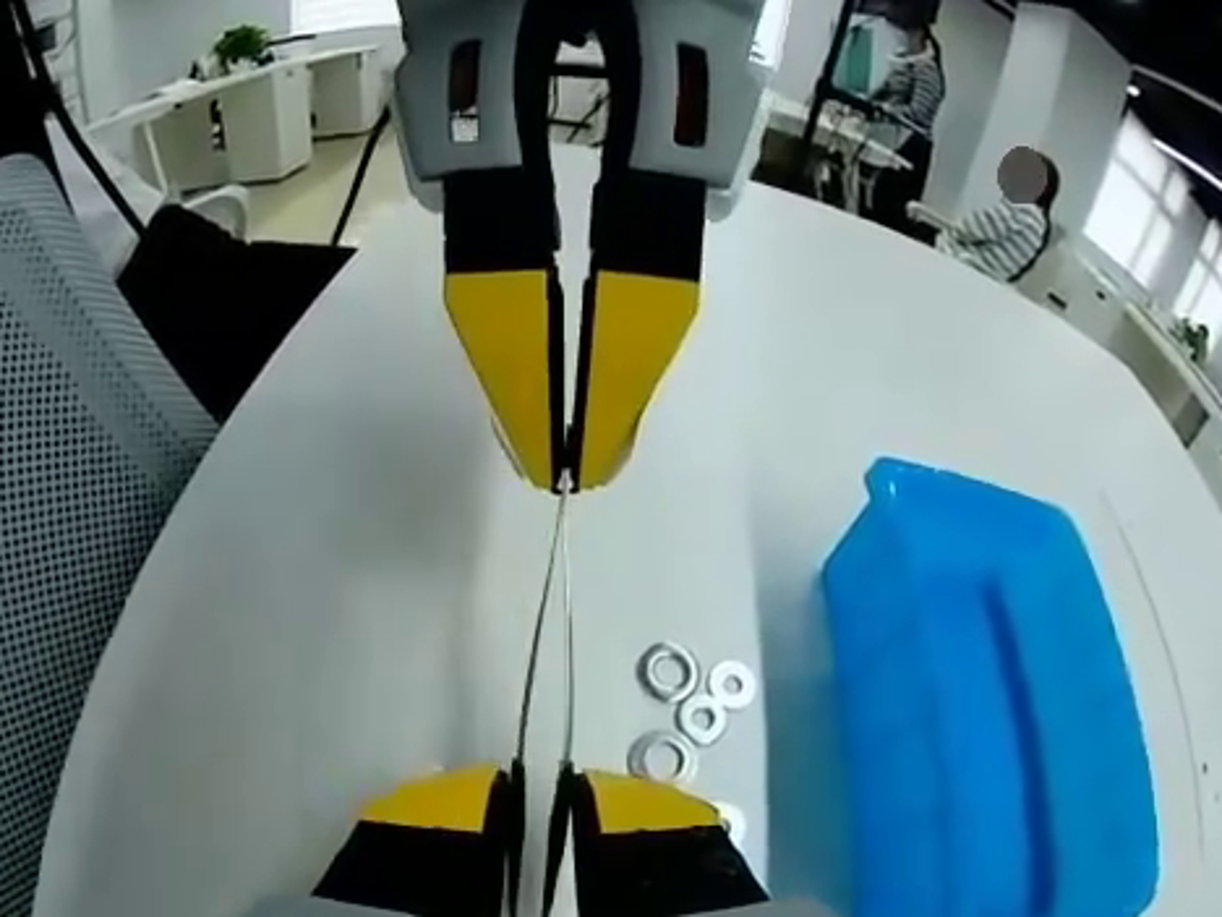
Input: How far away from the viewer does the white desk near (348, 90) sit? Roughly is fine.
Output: ~270cm
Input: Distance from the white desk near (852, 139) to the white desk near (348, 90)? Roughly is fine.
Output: ~317cm
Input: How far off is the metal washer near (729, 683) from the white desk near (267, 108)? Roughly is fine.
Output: ~343cm
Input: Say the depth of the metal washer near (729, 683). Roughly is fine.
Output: ~16cm
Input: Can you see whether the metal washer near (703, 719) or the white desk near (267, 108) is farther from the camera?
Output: The white desk
